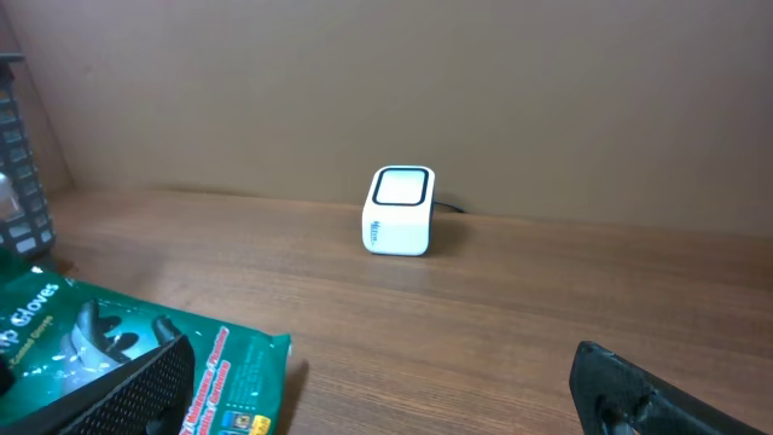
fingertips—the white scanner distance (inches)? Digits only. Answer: 17.1
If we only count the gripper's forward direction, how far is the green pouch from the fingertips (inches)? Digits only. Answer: 5.7
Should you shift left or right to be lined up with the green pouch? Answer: left
